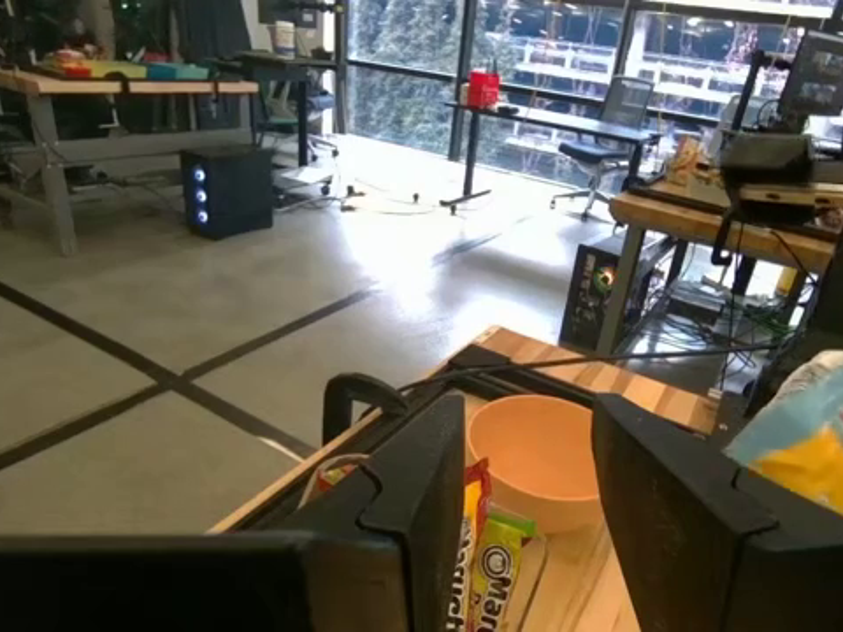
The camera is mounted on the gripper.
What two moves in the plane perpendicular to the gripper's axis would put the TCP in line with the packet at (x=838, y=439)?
right: 112 mm, then down: 50 mm
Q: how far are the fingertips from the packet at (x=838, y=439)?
143 mm
